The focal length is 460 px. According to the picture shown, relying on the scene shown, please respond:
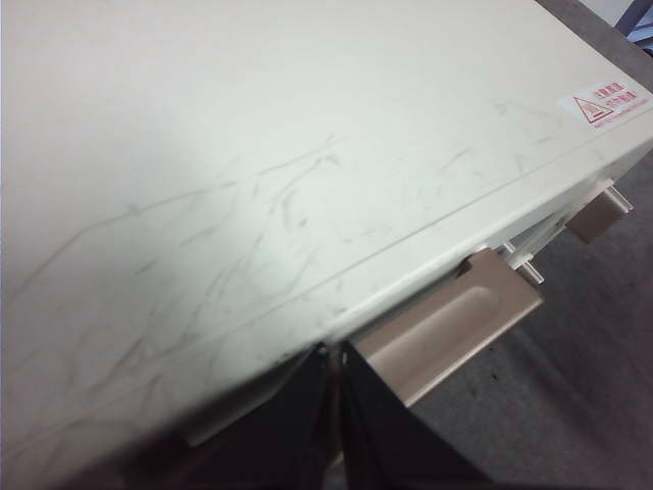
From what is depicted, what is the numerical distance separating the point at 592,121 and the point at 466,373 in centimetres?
21.5

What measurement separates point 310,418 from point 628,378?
40.2cm

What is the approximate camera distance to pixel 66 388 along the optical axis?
102mm

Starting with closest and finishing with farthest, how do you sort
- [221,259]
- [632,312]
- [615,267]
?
[221,259] → [632,312] → [615,267]

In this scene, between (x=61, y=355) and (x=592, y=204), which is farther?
(x=592, y=204)

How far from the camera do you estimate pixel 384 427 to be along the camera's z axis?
0.079m

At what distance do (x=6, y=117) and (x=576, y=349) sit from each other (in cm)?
41.4

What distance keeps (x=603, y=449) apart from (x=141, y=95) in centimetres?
38.5

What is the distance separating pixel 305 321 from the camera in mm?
122

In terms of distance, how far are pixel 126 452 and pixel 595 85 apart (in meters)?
0.239

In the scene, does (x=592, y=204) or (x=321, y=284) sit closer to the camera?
(x=321, y=284)

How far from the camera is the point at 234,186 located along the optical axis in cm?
14.1

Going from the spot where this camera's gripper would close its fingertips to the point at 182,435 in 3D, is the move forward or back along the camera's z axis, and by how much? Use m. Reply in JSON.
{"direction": "back", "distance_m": 0.020}

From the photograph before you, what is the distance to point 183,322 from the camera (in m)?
0.115

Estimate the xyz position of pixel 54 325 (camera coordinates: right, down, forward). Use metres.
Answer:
(-0.065, 0.019, 0.109)

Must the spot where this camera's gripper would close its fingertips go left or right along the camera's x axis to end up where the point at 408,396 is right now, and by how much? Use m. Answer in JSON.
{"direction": "right", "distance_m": 0.021}

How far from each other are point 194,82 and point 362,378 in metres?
0.120

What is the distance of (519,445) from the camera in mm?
333

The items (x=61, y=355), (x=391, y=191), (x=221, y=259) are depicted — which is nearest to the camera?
(x=61, y=355)

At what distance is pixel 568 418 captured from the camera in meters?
0.354

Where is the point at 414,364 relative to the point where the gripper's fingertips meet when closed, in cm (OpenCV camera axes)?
(2.4, 0.8, 0.4)

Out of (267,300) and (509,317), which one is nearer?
(267,300)

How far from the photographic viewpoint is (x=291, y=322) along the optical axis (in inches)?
4.78

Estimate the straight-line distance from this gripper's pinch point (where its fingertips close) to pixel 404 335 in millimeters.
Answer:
23

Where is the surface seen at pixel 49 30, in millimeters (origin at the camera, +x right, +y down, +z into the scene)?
(-99, -75, 161)

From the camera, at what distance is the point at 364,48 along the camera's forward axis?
0.194 m

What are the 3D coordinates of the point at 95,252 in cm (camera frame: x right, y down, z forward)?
(-6.2, 0.2, 12.0)
